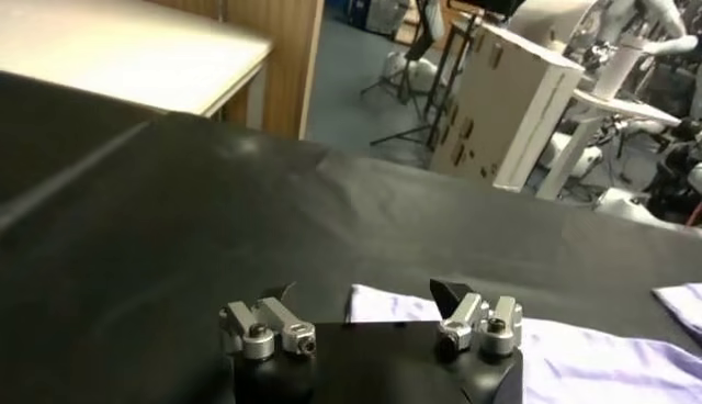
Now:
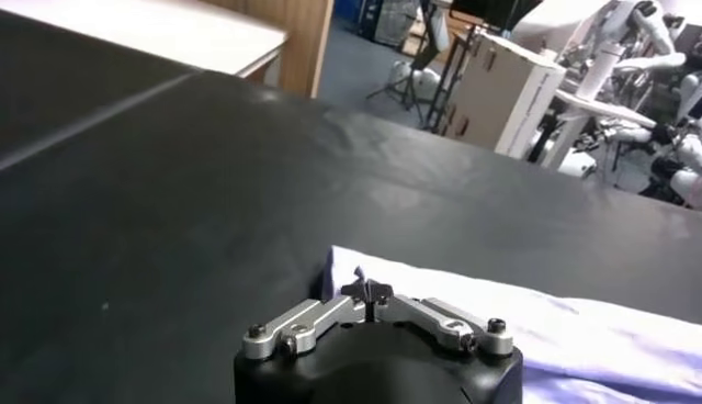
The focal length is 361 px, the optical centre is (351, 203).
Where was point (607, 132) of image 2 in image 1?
[617, 124]
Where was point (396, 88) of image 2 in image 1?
[391, 81]
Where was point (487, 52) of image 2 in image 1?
[492, 48]
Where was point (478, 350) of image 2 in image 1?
on the gripper
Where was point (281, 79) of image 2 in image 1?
[266, 96]
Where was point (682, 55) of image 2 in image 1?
[694, 38]
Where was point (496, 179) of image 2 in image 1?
[538, 242]
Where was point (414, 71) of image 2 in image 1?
[409, 63]
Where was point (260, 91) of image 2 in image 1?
[236, 138]
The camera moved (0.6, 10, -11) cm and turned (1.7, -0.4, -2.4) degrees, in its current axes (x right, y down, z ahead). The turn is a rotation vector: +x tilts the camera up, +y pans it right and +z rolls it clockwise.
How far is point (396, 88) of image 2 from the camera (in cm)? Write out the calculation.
In image 1: (391, 81)
Lens distortion: small
Corrected for the turn = (391, 81) rotated by (-1.7, 0.4, 2.4) degrees = (398, 95)
Disparity in y = 95 - 88 = 7 px, too small to triangulate
Depth by eye ≈ 375.2 cm
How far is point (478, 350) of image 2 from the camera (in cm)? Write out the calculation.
In image 1: it moves with the camera, so can't triangulate
Depth by eye ≈ 15.6 cm
